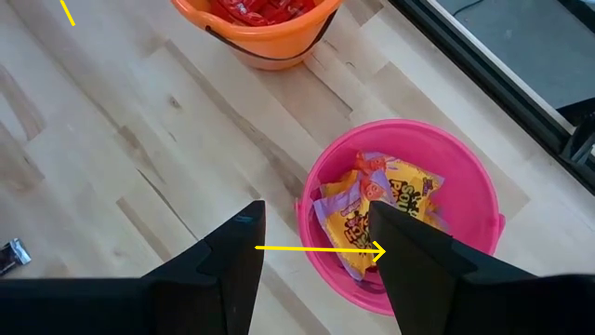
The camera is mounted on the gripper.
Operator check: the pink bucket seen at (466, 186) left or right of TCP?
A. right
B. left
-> A.
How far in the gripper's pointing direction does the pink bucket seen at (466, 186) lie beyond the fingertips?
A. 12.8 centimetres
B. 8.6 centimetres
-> A.
